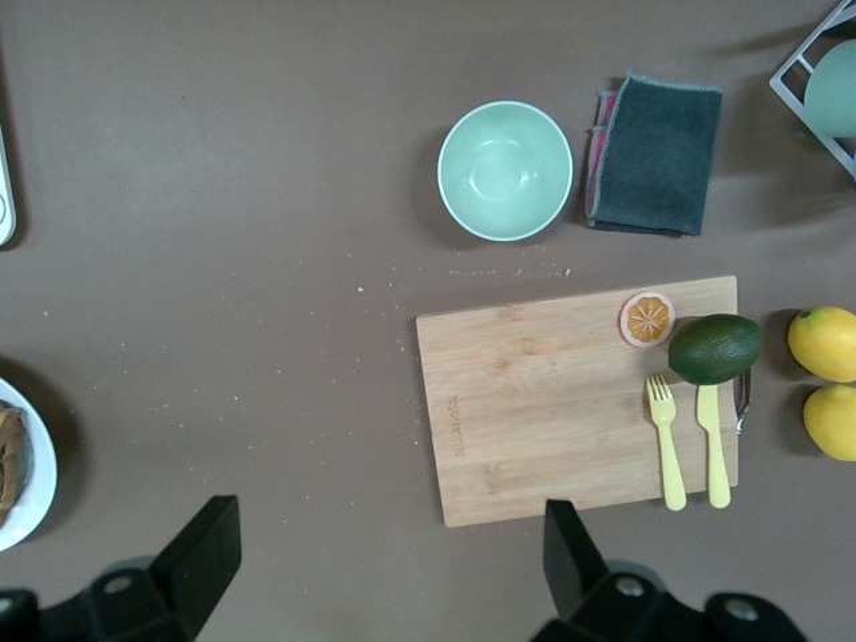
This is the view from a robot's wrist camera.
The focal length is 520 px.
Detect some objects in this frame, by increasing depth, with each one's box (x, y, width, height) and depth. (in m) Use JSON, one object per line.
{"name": "green avocado", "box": [667, 314, 95, 71], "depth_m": 0.473}
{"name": "dark teal cloth", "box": [590, 74, 132, 161], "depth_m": 0.492}
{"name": "mint green bowl", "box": [437, 102, 135, 140], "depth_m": 0.494}
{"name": "white dish rack", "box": [769, 0, 87, 179], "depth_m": 0.496}
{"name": "yellow lemon", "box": [788, 306, 68, 77], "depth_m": 0.502}
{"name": "white plate", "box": [0, 379, 58, 172], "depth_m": 0.520}
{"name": "orange slice", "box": [619, 292, 56, 56], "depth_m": 0.521}
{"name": "yellow fork", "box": [646, 376, 40, 135], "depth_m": 0.532}
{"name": "wooden cutting board", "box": [416, 277, 321, 250], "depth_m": 0.539}
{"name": "yellow knife", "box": [697, 385, 33, 123], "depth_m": 0.559}

